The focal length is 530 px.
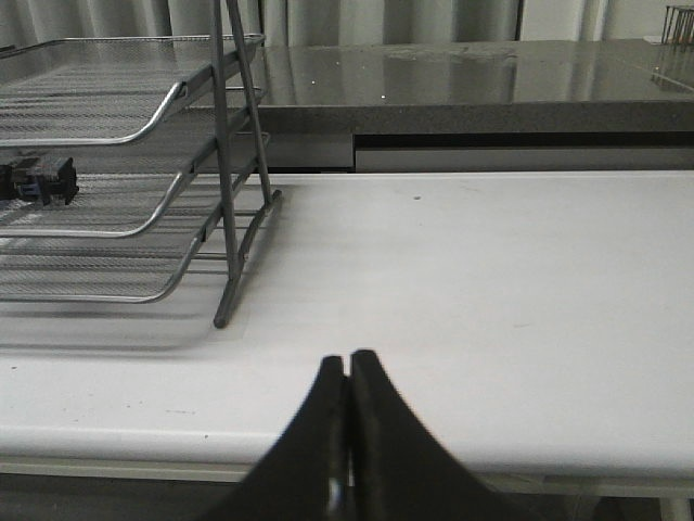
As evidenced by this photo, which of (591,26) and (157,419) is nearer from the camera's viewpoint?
(157,419)

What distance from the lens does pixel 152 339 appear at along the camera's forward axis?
430mm

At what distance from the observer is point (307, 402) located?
9.2cm

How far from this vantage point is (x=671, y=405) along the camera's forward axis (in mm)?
354

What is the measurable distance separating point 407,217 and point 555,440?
0.331 m

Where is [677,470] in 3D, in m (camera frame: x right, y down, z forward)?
(0.198, 0.132, 0.319)

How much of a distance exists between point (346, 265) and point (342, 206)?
14.2 centimetres

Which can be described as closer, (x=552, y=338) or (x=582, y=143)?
(x=552, y=338)

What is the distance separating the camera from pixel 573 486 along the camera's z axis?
33.1cm

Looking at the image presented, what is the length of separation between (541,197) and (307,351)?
1.281ft

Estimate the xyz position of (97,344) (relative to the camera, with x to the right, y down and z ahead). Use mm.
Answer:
(-195, 76, 426)

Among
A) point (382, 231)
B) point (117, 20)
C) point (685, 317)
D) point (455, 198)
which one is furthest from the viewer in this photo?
point (117, 20)

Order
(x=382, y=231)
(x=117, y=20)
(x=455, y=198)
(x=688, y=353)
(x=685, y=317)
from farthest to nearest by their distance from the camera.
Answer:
(x=117, y=20) > (x=455, y=198) > (x=382, y=231) > (x=685, y=317) > (x=688, y=353)

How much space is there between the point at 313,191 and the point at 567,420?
43.5 centimetres

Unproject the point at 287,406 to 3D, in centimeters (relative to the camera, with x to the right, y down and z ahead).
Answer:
(-3.8, 10.7, 36.3)

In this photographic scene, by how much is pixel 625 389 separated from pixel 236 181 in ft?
1.231

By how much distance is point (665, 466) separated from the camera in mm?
319

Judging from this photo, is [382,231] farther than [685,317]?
Yes

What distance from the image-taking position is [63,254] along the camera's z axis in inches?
21.39

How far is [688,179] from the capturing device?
2.269 feet

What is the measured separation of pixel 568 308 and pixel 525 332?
0.055 meters

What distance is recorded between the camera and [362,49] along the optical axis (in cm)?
117.4

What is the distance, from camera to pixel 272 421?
1.153 ft
